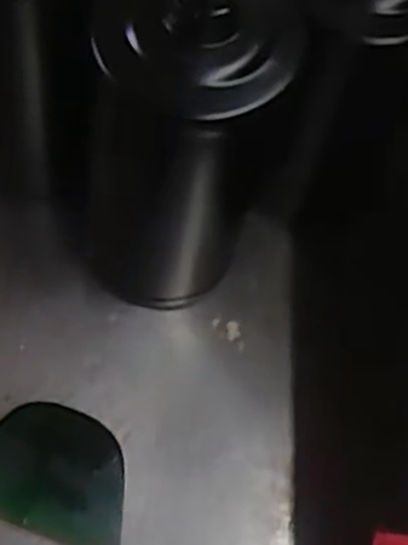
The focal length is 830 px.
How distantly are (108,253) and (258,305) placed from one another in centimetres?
9.2

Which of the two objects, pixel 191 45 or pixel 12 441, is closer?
pixel 191 45

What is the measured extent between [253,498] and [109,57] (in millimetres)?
218

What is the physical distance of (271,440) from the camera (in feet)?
1.357

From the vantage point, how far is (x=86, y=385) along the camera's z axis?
41.1cm

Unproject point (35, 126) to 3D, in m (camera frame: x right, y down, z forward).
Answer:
(-0.080, -0.070, 0.389)

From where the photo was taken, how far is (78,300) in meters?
0.436

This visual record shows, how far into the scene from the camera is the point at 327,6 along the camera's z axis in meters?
0.321

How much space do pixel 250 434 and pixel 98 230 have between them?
0.462 feet

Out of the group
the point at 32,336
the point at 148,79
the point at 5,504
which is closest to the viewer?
the point at 148,79

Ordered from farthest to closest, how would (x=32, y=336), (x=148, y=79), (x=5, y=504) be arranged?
(x=32, y=336), (x=5, y=504), (x=148, y=79)

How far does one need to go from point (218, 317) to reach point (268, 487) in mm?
87

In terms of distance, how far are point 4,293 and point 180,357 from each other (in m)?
0.098

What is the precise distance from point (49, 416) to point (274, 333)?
0.122 m

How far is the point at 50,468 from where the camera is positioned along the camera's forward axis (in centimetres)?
39.0

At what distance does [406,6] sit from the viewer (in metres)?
0.317

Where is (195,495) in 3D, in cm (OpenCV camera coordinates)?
(-0.5, 10.3, 39.7)

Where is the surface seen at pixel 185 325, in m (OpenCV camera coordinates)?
(-0.010, 0.027, 0.436)

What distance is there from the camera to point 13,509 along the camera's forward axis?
0.382 m

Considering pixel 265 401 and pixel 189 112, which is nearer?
pixel 189 112

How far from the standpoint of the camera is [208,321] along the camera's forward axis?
17.27 inches

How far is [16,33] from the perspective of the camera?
1.082ft

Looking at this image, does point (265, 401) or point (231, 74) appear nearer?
point (231, 74)
